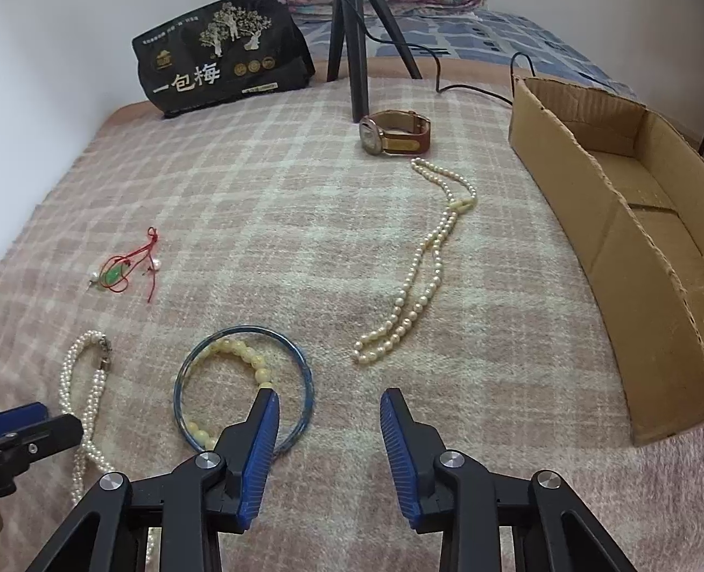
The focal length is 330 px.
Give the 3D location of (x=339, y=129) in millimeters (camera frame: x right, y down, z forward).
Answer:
(-9, -145, 283)

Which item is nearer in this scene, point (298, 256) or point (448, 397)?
point (448, 397)

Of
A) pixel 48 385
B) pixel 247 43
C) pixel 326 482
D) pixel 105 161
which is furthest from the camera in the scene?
pixel 105 161

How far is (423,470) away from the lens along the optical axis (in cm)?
7.2

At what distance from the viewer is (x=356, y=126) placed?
0.933 ft

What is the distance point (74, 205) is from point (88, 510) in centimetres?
41.1

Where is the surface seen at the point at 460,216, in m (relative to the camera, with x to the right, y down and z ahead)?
(0.070, -0.045, 0.201)

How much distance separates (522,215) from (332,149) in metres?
0.159

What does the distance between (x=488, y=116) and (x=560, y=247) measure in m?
0.178

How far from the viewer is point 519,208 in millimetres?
199

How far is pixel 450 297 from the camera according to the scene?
166 millimetres

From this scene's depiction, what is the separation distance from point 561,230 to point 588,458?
0.461 feet

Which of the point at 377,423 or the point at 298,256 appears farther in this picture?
the point at 298,256

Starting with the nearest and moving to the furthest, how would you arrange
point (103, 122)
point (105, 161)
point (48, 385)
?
point (48, 385) < point (105, 161) < point (103, 122)

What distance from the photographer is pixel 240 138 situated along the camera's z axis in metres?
0.299

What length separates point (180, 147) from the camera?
1.042ft

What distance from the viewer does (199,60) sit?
32.9cm

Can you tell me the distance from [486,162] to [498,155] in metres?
0.020

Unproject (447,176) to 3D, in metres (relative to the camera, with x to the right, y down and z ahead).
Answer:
(0.070, -0.080, 0.225)

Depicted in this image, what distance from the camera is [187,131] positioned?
34.4 cm

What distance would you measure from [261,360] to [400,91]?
32.2 cm

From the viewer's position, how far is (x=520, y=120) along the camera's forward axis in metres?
0.206
